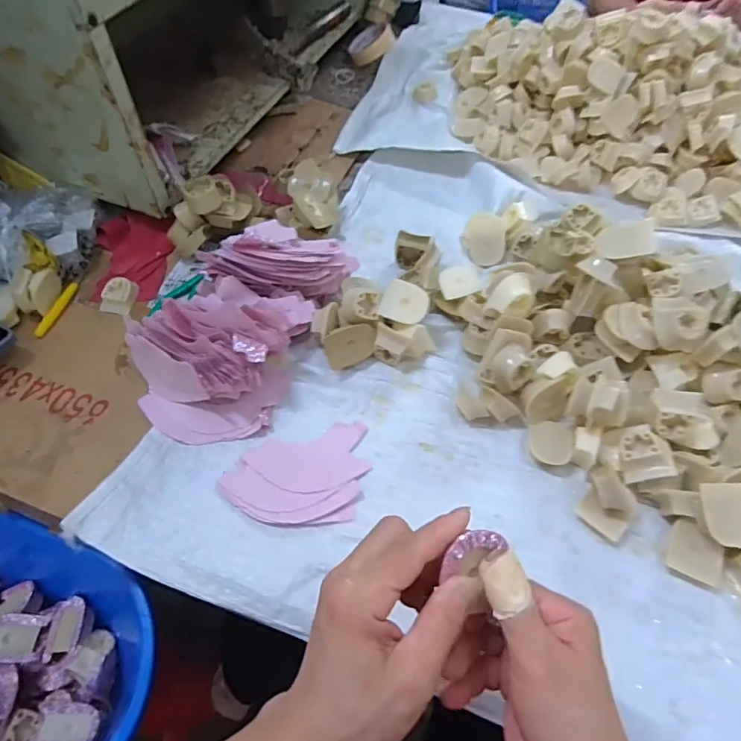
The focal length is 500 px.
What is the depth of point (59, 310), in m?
0.577
